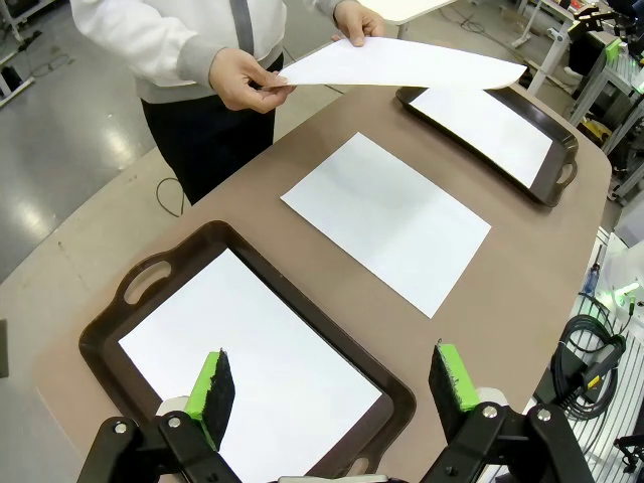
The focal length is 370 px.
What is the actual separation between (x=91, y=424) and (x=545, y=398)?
0.790 metres

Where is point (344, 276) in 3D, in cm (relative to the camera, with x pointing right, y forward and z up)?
(3.5, 52.2, -4.6)

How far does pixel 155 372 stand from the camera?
431mm

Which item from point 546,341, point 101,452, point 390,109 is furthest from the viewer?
point 390,109

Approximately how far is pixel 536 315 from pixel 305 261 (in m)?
0.387

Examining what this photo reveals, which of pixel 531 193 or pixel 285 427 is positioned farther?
pixel 531 193

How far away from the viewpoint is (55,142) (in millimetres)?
1721

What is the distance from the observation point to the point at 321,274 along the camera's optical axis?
52.0 cm

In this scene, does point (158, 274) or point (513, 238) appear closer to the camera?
point (158, 274)

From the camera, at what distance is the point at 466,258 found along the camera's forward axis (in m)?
0.551

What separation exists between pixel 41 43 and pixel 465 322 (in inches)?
151.09

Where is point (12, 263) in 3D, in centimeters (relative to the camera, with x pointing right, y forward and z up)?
(-154.8, 135.7, -9.4)

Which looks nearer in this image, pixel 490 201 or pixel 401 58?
pixel 401 58

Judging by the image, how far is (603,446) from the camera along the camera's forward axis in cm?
53.0

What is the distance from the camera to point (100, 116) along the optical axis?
182.3 cm

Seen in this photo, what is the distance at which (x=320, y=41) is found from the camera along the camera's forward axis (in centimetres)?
219.6

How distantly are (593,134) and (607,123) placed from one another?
195 mm

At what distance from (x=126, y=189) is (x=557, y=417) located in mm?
1866

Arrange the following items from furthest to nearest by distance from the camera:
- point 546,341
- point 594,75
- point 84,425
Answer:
point 594,75 > point 546,341 > point 84,425

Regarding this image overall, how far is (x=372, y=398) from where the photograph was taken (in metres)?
0.441

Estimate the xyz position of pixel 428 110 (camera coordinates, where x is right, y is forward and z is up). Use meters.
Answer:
(0.222, 0.689, 0.275)

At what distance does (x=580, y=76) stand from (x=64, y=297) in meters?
4.013

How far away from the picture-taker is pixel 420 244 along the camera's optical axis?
1.823 feet
